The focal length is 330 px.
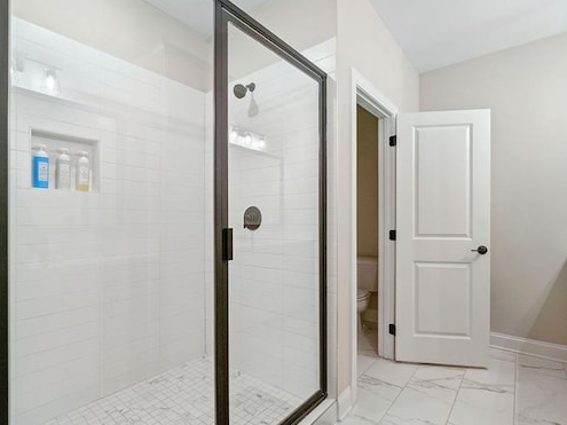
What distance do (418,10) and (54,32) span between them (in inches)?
89.4

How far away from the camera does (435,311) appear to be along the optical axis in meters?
2.55

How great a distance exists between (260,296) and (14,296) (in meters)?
1.23

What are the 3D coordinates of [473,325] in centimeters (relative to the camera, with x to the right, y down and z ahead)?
(143, 86, 247)

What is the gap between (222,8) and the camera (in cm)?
141

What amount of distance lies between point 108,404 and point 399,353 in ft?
6.78

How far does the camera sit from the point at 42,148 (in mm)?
1770

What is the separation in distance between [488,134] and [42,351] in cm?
320

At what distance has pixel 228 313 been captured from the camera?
4.71 ft

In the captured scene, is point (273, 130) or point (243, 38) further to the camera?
point (273, 130)

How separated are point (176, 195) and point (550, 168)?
114 inches

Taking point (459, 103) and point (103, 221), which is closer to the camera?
point (103, 221)

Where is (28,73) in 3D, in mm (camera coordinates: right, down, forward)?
(-1296, -701, 1672)

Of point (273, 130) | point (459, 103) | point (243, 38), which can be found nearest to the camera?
point (243, 38)

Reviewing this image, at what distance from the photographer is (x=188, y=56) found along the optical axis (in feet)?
7.51

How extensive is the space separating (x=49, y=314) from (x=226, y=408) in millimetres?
1119

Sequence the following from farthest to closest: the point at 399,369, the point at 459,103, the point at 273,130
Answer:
1. the point at 459,103
2. the point at 399,369
3. the point at 273,130

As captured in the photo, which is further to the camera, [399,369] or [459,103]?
[459,103]

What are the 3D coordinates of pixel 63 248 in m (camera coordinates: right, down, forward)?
(-1.23, 0.20, 1.82)

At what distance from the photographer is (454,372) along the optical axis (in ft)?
7.92

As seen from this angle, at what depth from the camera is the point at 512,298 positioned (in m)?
2.77

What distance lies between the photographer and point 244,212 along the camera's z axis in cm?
165

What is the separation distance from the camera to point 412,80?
3.07 metres
